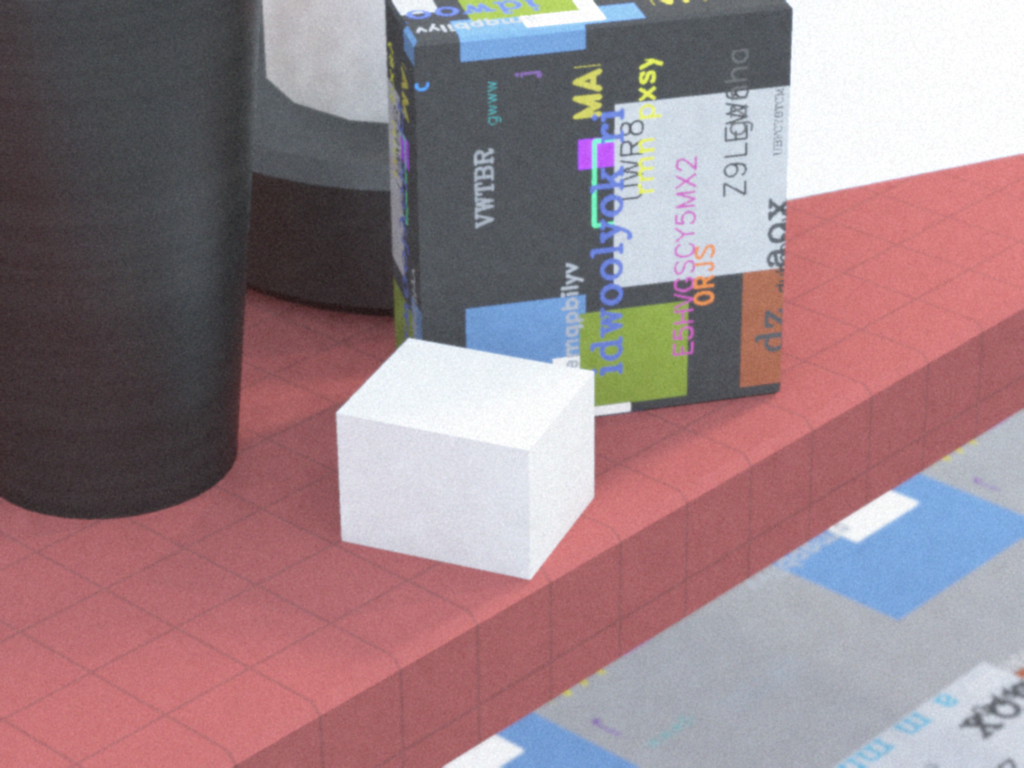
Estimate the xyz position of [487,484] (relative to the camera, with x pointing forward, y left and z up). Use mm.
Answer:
(538, 4, -18)

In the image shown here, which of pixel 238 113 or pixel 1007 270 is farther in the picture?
pixel 1007 270

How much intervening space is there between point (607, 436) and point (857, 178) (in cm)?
13.7

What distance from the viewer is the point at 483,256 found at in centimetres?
57.4

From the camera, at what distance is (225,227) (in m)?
0.548

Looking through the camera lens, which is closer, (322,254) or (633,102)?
(633,102)

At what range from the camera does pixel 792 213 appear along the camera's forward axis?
682mm

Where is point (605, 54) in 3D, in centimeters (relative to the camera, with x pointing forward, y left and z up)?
(56.1, -1.7, 6.1)

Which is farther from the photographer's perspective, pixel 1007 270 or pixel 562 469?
pixel 1007 270

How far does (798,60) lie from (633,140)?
0.202 meters

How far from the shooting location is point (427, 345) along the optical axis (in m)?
0.567

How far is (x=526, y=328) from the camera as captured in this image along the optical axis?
0.584 meters

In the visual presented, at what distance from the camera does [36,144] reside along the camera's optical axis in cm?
52.0

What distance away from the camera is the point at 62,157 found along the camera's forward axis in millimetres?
522

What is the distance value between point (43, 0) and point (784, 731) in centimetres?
136.9

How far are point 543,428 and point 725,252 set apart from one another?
6.9 cm

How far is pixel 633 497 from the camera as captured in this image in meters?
0.570
